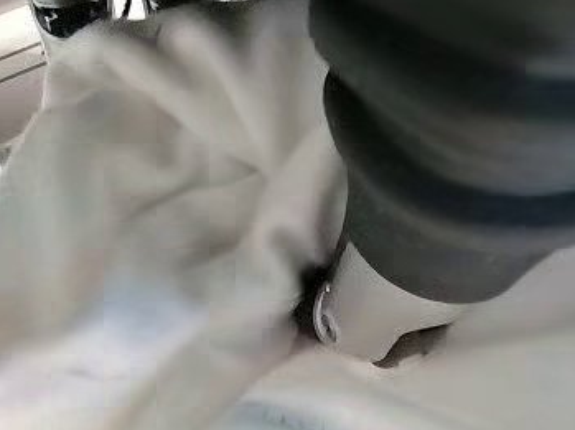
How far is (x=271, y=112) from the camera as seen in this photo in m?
0.080

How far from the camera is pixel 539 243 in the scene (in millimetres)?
59

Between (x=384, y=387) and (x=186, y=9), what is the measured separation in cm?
7.4

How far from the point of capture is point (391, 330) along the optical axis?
3.42 inches

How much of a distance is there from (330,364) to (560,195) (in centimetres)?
5.4

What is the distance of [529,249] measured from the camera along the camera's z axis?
59mm

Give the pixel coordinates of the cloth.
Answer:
(144, 256)

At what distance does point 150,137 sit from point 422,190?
0.048m

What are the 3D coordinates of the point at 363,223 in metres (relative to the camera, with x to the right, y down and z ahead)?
(0.010, 0.001, 0.067)

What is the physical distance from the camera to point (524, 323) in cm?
9.6

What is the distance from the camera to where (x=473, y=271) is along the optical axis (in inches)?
2.59

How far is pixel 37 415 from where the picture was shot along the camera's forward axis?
3.36 inches

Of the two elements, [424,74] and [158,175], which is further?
[158,175]

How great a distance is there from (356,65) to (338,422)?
65 millimetres

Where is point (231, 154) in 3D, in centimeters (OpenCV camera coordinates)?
(-0.9, -1.0, 8.4)

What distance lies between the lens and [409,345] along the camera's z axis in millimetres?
96

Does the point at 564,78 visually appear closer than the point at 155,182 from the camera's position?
Yes
